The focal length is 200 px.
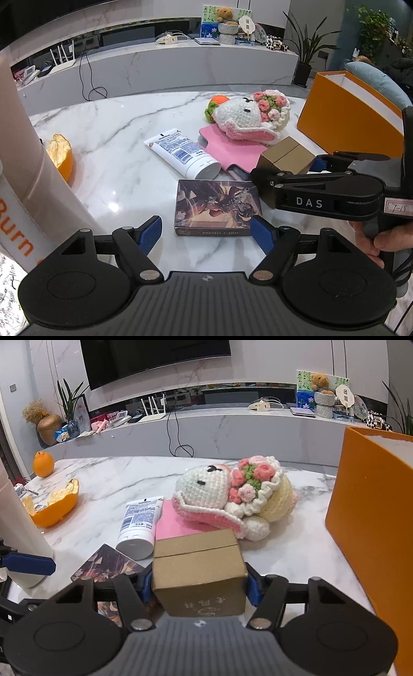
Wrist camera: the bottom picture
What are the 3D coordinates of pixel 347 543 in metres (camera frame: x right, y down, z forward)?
(0.139, 0.033, 0.162)

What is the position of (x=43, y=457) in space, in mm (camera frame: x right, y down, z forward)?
(-508, -165, 469)

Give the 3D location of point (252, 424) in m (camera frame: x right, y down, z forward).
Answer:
(0.276, -0.494, 1.114)

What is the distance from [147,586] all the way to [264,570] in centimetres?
12.0

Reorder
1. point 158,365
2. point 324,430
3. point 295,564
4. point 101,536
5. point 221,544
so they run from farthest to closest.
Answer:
1. point 158,365
2. point 324,430
3. point 101,536
4. point 295,564
5. point 221,544

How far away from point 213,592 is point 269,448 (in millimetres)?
1207

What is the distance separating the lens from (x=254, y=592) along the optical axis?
96 millimetres

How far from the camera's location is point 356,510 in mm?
145

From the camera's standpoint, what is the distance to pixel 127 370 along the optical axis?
117.9 centimetres

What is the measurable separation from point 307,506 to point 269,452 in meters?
1.036

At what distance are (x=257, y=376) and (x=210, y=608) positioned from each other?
1.421 m

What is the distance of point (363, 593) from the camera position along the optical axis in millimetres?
136

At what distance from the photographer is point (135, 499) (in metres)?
0.310

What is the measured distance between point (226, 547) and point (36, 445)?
271.7 cm

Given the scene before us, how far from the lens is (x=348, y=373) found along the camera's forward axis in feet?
2.874

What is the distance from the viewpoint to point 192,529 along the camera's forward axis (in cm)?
20.4

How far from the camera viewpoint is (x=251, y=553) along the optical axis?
0.652 feet

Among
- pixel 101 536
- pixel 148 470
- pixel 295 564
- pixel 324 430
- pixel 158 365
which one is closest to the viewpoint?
pixel 295 564

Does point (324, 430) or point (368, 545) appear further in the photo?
point (324, 430)

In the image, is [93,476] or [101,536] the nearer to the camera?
[101,536]

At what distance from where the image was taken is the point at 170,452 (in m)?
1.373

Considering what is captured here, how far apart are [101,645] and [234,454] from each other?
1296 mm

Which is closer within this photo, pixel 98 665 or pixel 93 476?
pixel 98 665
